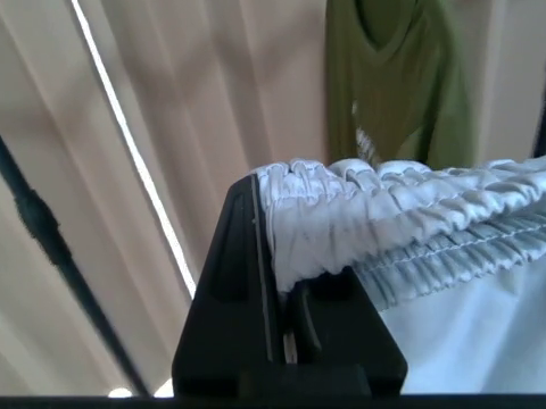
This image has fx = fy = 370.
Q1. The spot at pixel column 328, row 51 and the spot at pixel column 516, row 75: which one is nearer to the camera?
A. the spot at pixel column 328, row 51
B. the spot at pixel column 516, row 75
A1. A. the spot at pixel column 328, row 51

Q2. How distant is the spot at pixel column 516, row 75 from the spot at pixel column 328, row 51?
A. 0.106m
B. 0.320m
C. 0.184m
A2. B. 0.320m

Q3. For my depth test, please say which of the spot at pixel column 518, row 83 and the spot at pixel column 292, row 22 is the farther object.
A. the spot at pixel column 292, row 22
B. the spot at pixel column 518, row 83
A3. B. the spot at pixel column 518, row 83

